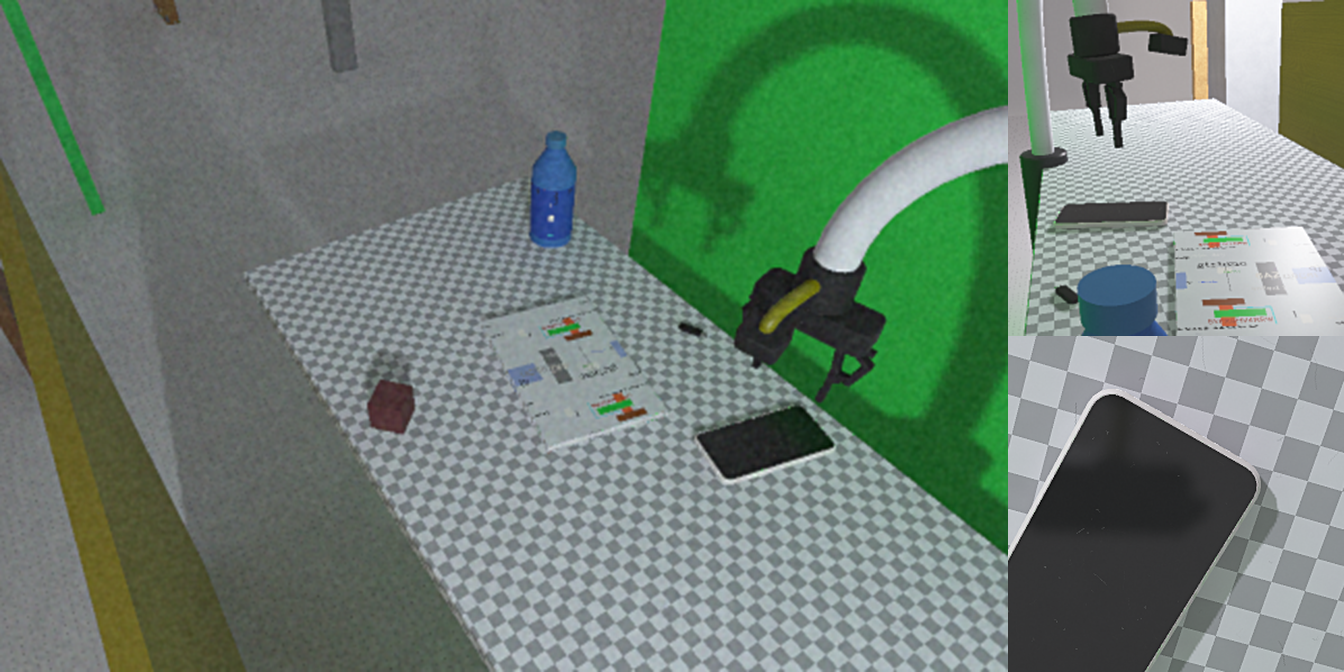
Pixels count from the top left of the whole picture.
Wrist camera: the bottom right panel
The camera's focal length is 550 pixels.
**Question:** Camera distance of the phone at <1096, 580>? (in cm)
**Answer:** 21.7 cm

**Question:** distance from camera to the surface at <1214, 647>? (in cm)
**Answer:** 23.6 cm

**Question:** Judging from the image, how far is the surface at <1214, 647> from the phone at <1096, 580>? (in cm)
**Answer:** 6.0 cm

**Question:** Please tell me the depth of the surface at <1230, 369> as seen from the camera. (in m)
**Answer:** 0.211 m

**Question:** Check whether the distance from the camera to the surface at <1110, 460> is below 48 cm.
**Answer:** Yes

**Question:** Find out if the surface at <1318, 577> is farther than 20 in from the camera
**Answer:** No

